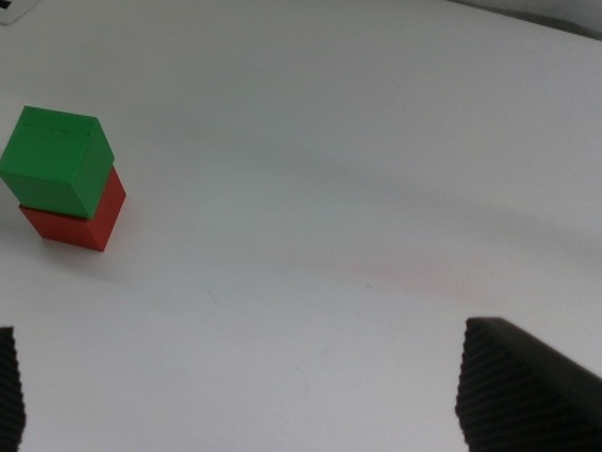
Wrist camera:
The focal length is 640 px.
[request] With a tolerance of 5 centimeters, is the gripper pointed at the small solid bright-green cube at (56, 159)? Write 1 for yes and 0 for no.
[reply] 0
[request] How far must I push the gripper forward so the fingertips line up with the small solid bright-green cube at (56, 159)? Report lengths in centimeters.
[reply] 28.5 centimeters.
